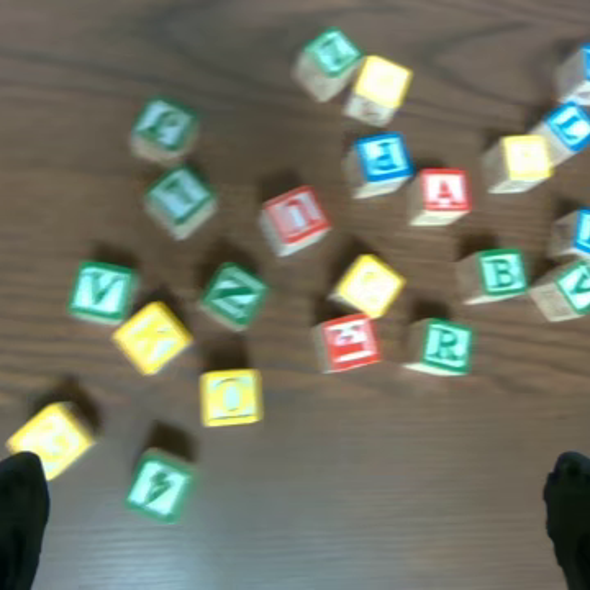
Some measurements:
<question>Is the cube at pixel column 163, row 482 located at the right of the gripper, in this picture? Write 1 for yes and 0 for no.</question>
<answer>0</answer>
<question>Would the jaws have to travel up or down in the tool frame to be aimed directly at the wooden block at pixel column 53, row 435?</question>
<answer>Down.</answer>
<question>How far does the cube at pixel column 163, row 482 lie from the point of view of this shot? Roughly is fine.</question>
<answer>29 cm.</answer>
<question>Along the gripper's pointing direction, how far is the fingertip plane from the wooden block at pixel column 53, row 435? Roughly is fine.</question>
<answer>15 cm.</answer>
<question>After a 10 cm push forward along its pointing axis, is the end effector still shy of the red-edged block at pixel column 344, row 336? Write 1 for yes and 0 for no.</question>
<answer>1</answer>
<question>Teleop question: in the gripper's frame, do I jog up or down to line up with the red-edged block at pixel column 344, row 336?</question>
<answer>Down.</answer>
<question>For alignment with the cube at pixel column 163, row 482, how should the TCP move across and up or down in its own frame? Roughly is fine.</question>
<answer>7 cm to the left, 14 cm down.</answer>
